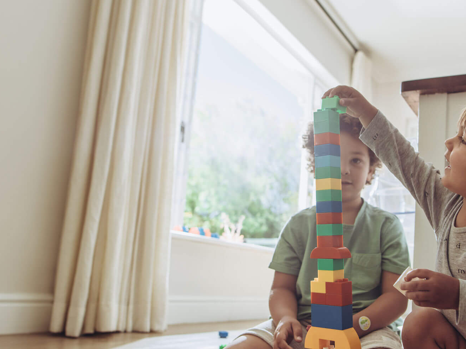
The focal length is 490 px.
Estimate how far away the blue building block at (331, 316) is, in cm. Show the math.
Edges: (311, 316), (352, 317)
True span ≈ 6.7 cm
Apparent span = √((352 − 311)² + (317 − 316)²) = 41 px
Distance = focal length × true span ÷ apparent span = 490 × 6.7 ÷ 41 = 80.1 cm
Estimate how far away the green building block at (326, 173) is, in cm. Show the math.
Edges: (315, 173), (341, 173)
True span ≈ 4.4 cm
Apparent span = 341 − 315 = 26 px
Distance = focal length × true span ÷ apparent span = 490 × 4.4 ÷ 26 = 82.9 cm
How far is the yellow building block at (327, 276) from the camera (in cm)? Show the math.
Edges: (315, 278), (344, 277)
True span ≈ 4.9 cm
Apparent span = √((344 − 315)² + (278 − 277)²) = 29 px
Distance = focal length × true span ÷ apparent span = 490 × 4.9 ÷ 29 = 82.8 cm
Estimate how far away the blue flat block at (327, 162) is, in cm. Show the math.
Edges: (314, 162), (340, 160)
True span ≈ 4.4 cm
Apparent span = √((340 − 314)² + (162 − 160)²) = 26 px
Distance = focal length × true span ÷ apparent span = 490 × 4.4 ÷ 26 = 82.9 cm
